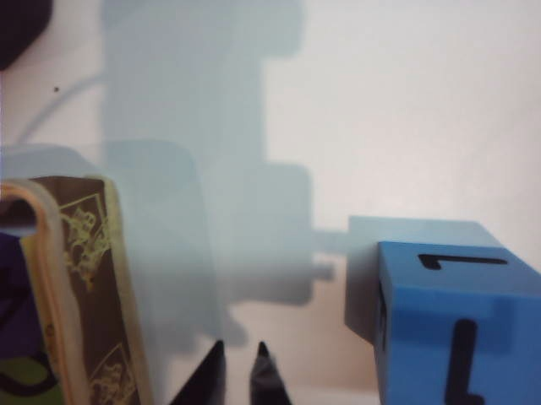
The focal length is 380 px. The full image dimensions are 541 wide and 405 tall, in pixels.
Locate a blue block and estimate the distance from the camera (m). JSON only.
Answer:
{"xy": [456, 321], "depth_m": 0.117}

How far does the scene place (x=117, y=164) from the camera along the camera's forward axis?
0.183 m

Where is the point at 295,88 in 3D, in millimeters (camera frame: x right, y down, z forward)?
(7, -49, 162)

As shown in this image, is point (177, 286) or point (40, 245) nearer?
point (40, 245)

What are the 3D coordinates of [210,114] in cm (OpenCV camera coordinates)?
(-3.0, -4.0, 17.1)

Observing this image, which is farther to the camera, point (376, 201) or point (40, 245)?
point (376, 201)

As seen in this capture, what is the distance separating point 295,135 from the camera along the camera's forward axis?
16.5 cm

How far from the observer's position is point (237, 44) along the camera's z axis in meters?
0.163

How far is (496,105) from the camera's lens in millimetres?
150

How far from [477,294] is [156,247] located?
0.139 m

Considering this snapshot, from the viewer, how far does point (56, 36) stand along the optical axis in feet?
0.581

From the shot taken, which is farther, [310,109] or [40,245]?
[310,109]

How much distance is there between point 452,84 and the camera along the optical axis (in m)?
0.151

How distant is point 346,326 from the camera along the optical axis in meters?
0.177

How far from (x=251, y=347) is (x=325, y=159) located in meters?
0.098

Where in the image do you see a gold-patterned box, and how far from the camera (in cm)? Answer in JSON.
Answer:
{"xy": [80, 287], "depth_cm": 15.9}

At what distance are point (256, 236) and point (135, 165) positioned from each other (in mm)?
66

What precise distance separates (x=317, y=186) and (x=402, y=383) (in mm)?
82

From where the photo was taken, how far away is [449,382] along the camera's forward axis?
0.120 metres
